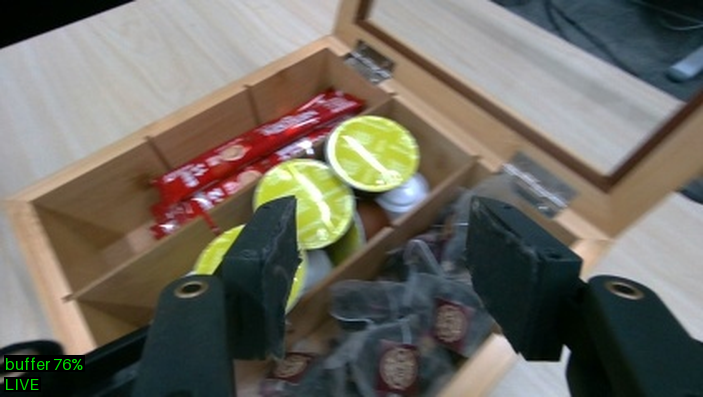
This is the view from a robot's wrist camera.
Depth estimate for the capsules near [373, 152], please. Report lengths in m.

0.209 meters

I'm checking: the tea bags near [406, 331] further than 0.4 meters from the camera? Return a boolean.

false

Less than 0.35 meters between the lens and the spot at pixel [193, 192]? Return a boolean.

true

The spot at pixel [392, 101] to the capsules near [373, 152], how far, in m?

0.048 meters

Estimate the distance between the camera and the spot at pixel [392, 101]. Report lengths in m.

0.236 meters

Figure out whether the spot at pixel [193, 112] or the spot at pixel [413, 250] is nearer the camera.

the spot at pixel [413, 250]

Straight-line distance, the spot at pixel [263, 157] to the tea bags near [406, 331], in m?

0.140 meters

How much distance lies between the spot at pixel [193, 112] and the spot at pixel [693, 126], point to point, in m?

0.256 meters

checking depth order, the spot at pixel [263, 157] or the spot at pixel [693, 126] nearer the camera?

the spot at pixel [693, 126]

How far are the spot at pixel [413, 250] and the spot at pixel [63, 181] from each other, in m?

0.198 meters

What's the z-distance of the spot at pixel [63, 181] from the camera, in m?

0.199 meters

